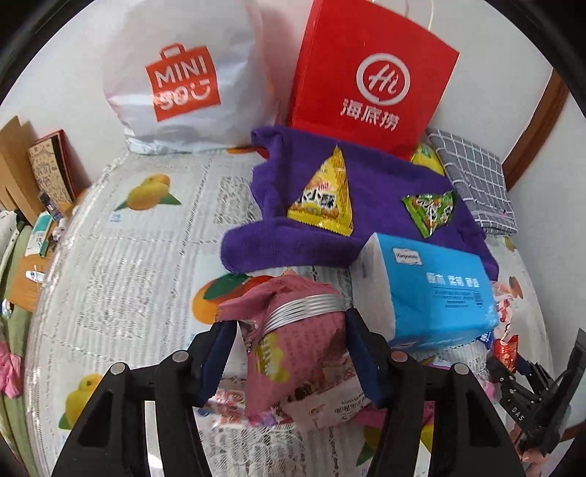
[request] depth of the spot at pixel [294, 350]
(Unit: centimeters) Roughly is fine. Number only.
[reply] 9
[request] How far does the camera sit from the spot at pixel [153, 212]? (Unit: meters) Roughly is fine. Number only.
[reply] 0.21
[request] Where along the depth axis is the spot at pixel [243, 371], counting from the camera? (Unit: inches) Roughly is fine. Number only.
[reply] 6
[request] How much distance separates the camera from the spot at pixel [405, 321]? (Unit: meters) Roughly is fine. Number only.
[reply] 0.13
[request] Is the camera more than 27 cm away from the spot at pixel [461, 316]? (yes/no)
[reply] No
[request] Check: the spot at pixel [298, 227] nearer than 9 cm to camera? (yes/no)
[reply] No
